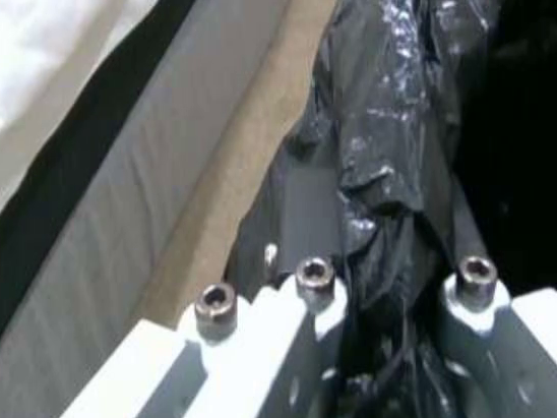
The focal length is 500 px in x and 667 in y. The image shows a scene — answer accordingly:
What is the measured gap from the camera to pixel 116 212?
585mm

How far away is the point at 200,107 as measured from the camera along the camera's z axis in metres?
0.758

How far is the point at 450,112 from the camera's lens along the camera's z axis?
115 mm

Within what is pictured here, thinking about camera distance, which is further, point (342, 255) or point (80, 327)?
point (80, 327)

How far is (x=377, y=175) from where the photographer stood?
0.339 feet

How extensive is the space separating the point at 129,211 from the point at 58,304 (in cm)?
13.2

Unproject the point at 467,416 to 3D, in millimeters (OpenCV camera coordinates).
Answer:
(38, 31, 98)

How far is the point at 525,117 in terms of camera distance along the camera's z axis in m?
0.189

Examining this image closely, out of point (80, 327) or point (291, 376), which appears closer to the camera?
point (291, 376)

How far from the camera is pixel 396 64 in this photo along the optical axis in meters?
0.113

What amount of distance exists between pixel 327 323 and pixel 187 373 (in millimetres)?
26

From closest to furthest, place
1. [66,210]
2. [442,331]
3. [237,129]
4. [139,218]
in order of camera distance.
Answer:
1. [442,331]
2. [66,210]
3. [139,218]
4. [237,129]

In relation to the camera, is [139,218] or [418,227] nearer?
[418,227]

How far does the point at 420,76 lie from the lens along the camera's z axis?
11.2 centimetres

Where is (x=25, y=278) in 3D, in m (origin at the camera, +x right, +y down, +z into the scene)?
(-0.222, 0.045, 0.460)

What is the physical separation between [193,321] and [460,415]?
0.054m

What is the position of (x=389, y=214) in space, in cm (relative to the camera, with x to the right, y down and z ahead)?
(2.3, 0.1, 10.1)

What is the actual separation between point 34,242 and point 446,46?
43.9cm

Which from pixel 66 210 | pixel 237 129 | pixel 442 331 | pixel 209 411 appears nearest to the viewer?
pixel 209 411

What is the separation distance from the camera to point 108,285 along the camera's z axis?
0.582m

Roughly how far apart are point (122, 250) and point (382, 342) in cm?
54.3

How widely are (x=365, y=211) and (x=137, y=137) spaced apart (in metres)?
0.545

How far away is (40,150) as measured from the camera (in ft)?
1.524
